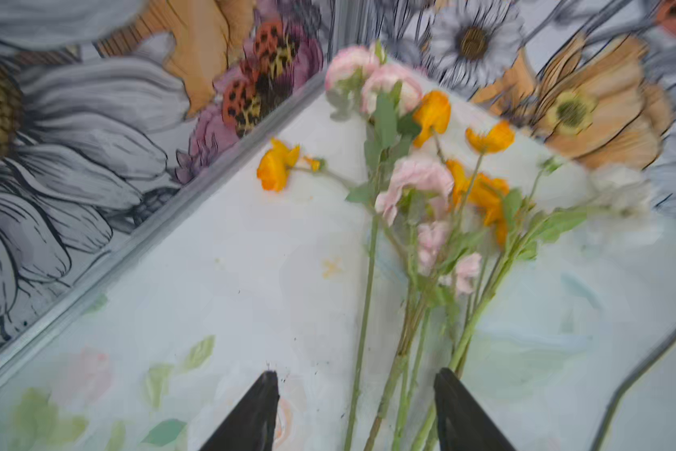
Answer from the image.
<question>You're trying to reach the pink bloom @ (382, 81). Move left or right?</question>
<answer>Right</answer>
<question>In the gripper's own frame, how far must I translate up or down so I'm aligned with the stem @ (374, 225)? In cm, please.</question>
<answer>Down 3.5cm</answer>
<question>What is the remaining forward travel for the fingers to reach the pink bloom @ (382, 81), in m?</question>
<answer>0.304m</answer>
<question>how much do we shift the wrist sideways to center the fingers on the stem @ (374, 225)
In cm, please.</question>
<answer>Right 2.1cm</answer>
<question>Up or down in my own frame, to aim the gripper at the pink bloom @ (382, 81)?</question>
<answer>Up</answer>
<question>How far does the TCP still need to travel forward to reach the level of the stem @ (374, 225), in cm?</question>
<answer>20.0cm</answer>
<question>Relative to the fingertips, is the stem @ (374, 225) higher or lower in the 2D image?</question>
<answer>Higher</answer>
